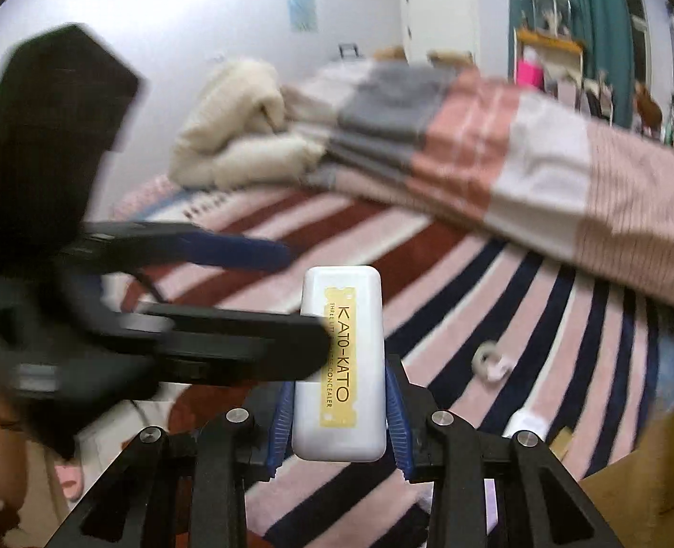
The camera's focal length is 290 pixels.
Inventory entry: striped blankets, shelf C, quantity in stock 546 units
Q: Identify whichever of the spot at pixel (387,324) and the spot at pixel (154,272) lies farther from the camera.
A: Looks like the spot at pixel (154,272).
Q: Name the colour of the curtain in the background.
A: Teal
Q: Which object lies further away from the lens, the white KATO-KATO box at pixel (342,367) or the spot at pixel (315,525)?
A: It's the spot at pixel (315,525).
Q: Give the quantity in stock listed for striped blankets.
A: 546 units
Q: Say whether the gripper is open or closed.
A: Closed around an object
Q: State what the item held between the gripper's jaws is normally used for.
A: Makeup, as a concealer
